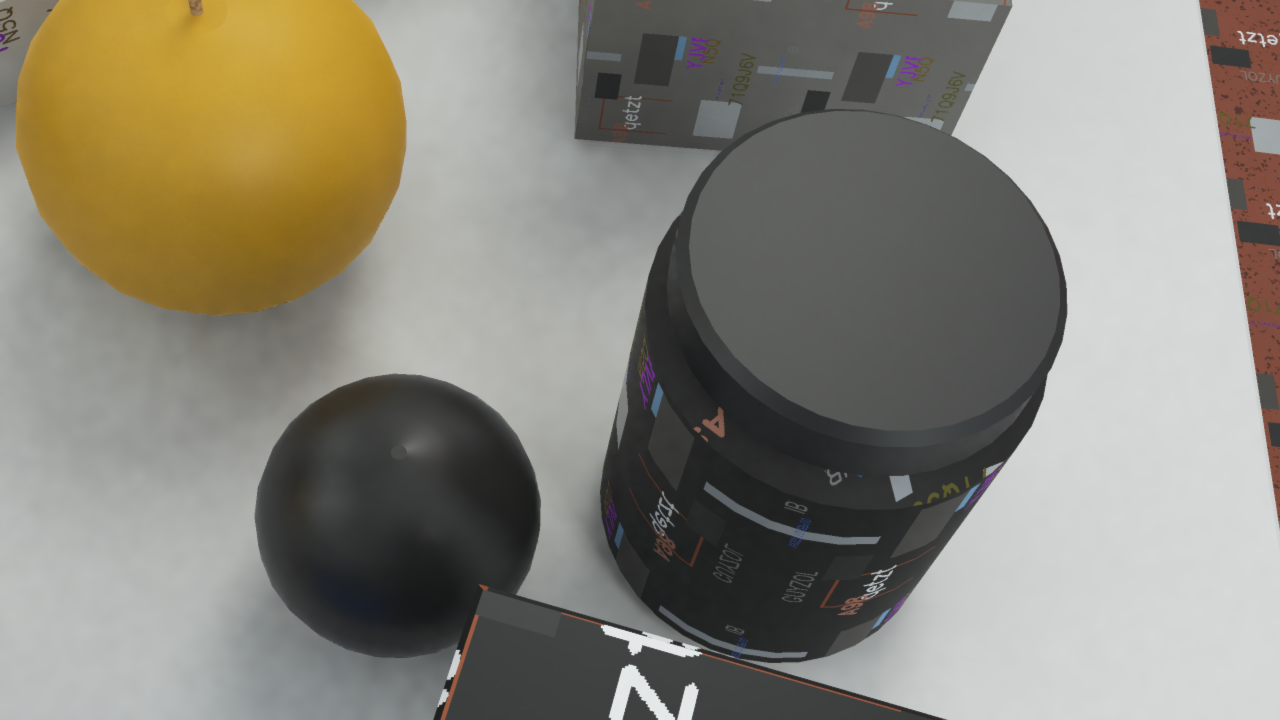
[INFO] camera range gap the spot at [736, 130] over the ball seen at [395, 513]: 110 millimeters
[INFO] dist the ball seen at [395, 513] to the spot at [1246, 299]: 1070 millimeters
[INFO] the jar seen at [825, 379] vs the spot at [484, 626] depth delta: 86 millimeters
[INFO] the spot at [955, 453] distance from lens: 272 millimeters
